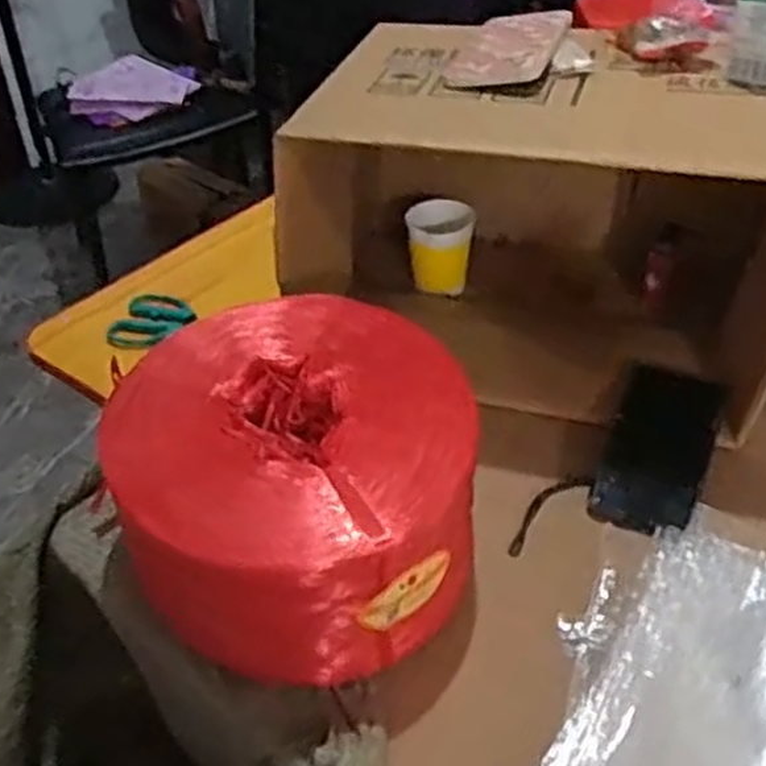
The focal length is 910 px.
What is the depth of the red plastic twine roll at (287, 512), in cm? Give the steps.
Opposite edges: (287, 295), (287, 684)
Physical size ~ 28.7 cm
Size in pixels = 684 - 295 = 389 px
Distance = focal length * physical size / size in pixels = 910 * 28.7 / 389 = 67.1 cm
